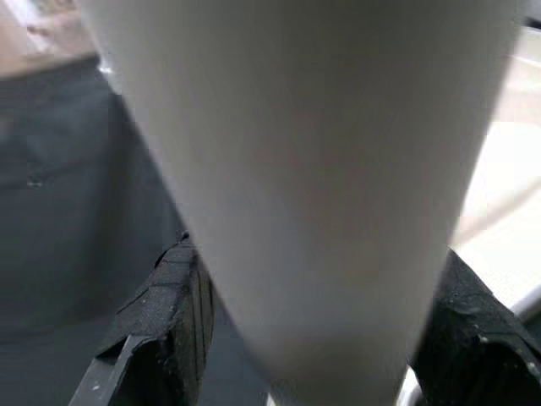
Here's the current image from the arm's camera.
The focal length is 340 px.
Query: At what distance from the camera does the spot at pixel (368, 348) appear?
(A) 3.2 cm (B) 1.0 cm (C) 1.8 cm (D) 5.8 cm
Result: (D) 5.8 cm
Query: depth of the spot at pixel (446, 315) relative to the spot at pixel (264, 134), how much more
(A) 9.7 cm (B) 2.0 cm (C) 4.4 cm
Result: (B) 2.0 cm
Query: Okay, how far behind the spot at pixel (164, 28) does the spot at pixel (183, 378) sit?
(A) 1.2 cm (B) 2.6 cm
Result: (B) 2.6 cm
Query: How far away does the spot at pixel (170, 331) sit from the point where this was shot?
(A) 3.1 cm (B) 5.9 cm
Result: (B) 5.9 cm
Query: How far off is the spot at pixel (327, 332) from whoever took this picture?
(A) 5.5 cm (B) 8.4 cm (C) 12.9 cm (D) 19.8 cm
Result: (A) 5.5 cm
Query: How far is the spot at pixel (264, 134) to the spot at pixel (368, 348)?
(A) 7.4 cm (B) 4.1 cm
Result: (B) 4.1 cm
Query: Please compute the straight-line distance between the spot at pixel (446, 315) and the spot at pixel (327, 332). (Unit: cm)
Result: 2.2 cm.
